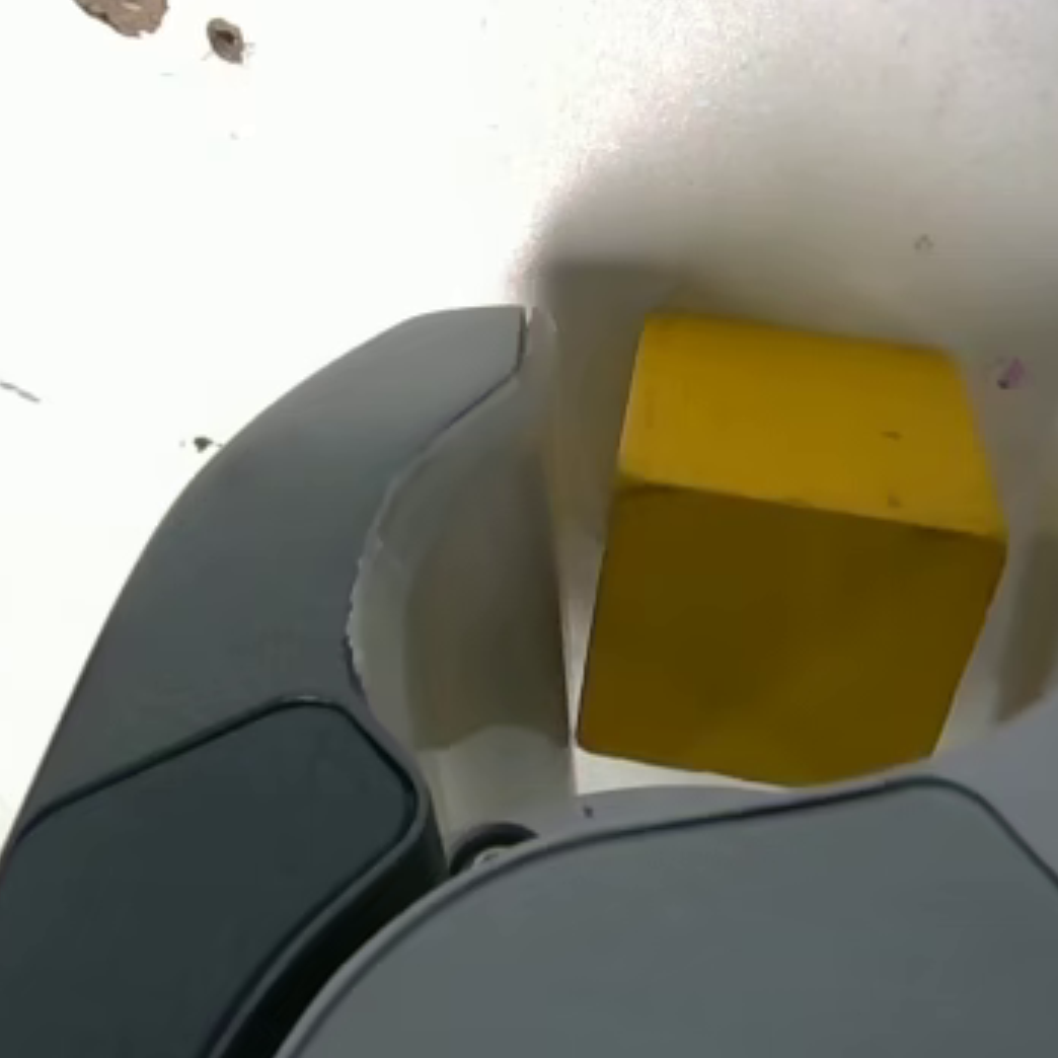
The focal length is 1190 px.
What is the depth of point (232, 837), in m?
0.07
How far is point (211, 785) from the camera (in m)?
0.07
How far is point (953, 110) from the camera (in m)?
0.14
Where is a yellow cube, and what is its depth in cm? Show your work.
Location: (791, 582)
Edge pixels: (607, 530), (995, 588)
Span in the image = sqrt((995 - 607)^2 + (588 - 530)^2) = 392 px
Real span ≈ 3.8 cm
Distance = focal length * real span / span in the image = 1190 * 3.8 / 392 = 11.5 cm
